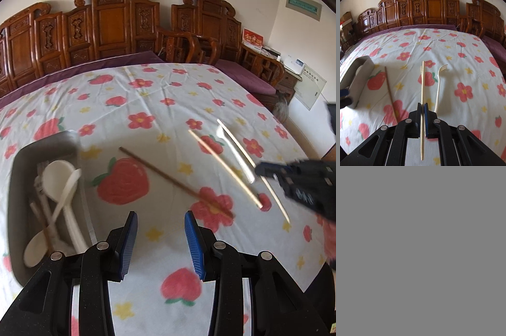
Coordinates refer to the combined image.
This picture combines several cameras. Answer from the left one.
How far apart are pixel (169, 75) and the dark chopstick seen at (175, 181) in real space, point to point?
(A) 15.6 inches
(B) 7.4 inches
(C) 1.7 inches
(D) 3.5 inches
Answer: (A) 15.6 inches
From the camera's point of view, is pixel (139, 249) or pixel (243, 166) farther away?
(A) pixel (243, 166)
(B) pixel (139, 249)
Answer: (A) pixel (243, 166)
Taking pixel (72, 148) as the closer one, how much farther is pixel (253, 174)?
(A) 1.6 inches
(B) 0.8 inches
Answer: (A) 1.6 inches
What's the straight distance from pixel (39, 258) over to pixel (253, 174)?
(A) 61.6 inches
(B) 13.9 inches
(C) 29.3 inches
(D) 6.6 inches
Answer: (B) 13.9 inches
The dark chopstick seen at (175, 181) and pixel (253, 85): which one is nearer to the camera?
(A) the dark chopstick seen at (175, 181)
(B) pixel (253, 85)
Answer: (A) the dark chopstick seen at (175, 181)
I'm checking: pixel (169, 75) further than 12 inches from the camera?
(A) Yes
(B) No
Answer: (A) Yes
